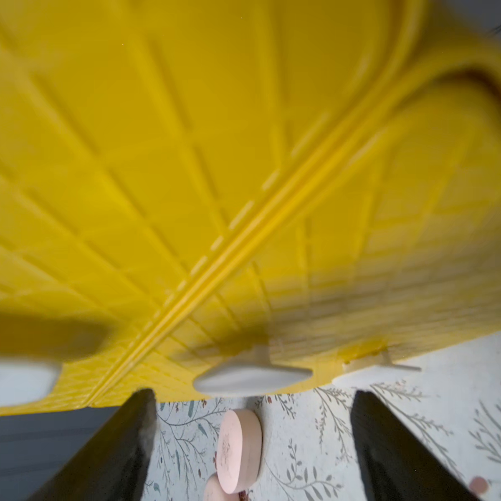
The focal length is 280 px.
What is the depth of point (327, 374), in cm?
17.3
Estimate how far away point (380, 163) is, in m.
0.040
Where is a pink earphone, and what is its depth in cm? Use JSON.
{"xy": [240, 447], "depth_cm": 23.6}
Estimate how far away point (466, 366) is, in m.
0.141
